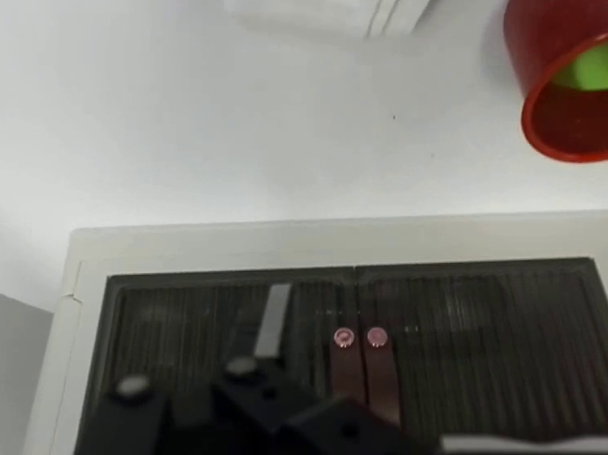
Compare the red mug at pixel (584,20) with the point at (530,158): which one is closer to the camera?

The red mug at pixel (584,20)

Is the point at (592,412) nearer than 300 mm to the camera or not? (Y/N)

N

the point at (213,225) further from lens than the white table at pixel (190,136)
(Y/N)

Y

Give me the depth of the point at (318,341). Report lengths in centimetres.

42.8 cm

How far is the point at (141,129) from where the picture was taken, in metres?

0.401 m

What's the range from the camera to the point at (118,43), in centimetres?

34.6 cm

